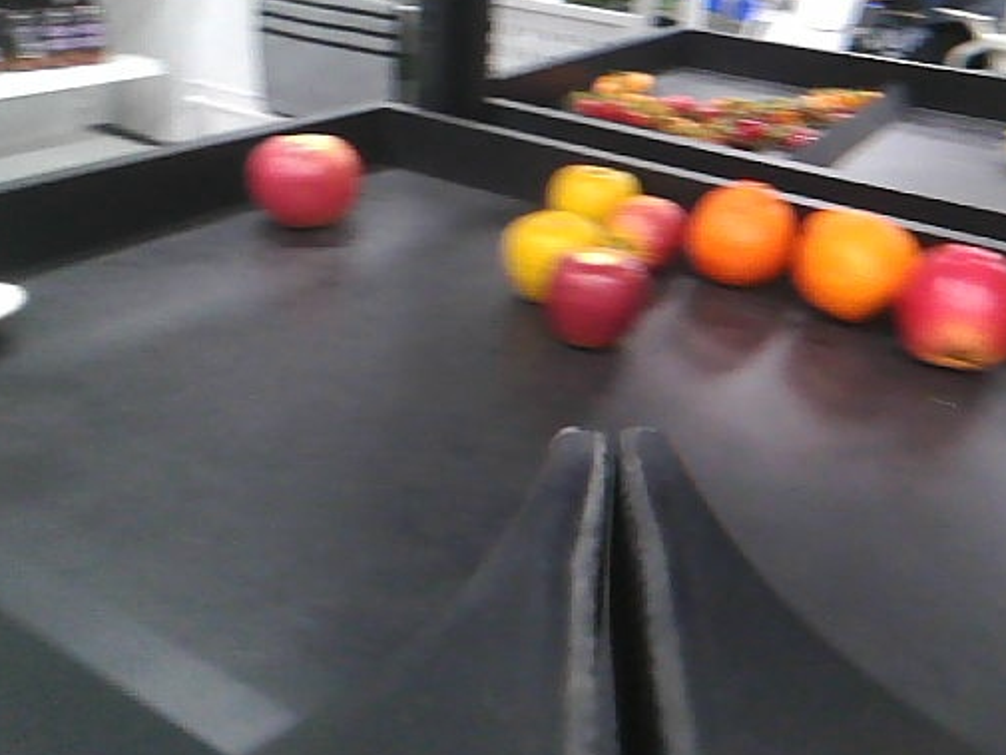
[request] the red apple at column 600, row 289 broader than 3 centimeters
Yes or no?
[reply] yes
